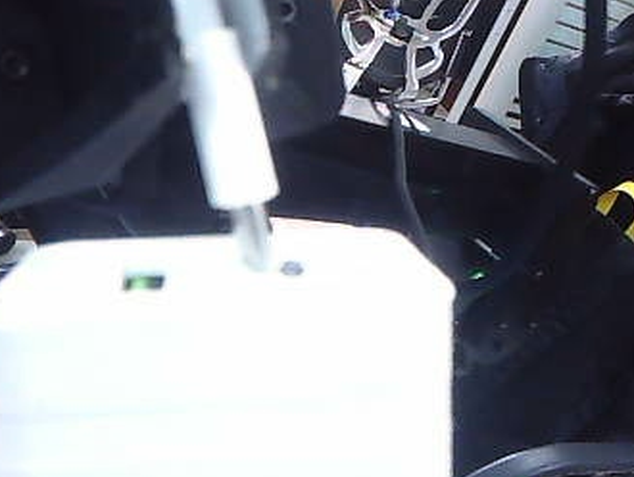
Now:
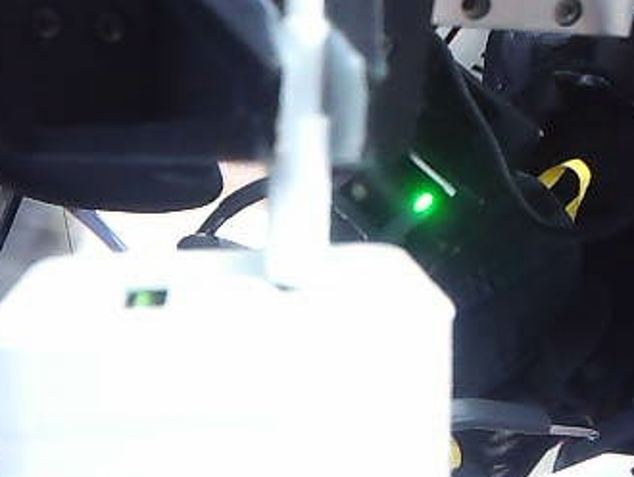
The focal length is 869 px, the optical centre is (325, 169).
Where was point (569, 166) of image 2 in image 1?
[622, 189]
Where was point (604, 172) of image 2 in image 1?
out of view
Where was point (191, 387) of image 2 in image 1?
moved
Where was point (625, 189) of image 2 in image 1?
out of view
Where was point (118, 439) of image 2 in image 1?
moved
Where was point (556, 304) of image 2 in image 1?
[633, 333]
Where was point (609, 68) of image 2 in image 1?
out of view
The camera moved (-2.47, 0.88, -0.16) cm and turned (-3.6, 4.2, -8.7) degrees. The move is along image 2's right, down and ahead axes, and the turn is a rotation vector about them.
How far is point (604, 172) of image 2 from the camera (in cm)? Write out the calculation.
Match in image 1: out of view, so can't triangulate
Depth: about 108.2 cm
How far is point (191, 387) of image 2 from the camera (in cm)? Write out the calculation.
Match in image 1: it moved, so can't triangulate
Depth: about 7.7 cm
